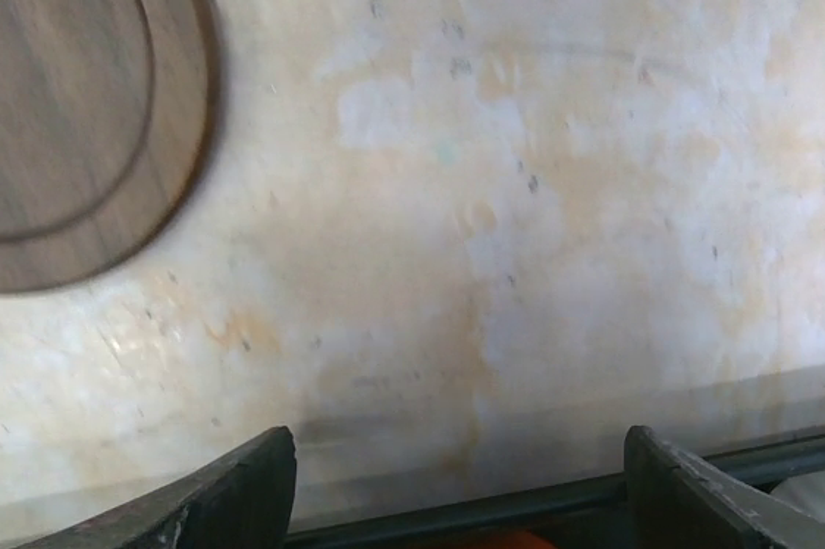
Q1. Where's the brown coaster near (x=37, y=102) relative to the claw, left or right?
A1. Left.

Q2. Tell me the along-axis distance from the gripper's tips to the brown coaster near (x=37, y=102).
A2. 2.5 cm.

